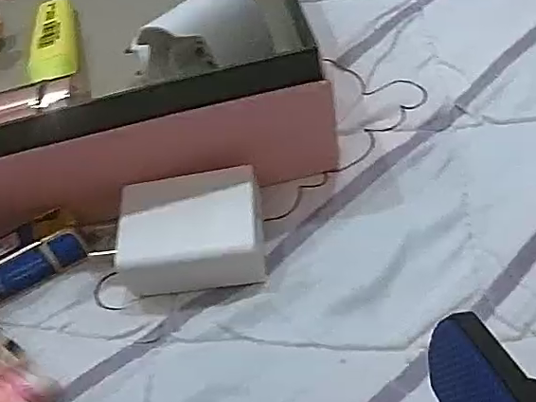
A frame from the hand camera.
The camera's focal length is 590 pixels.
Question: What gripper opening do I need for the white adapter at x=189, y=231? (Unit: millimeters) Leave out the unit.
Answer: 51

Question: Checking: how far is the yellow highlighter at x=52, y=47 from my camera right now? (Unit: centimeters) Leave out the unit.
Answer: 30.1

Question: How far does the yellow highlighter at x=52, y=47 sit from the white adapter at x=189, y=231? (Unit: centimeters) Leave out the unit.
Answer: 14.8

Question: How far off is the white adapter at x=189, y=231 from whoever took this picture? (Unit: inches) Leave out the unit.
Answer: 7.9

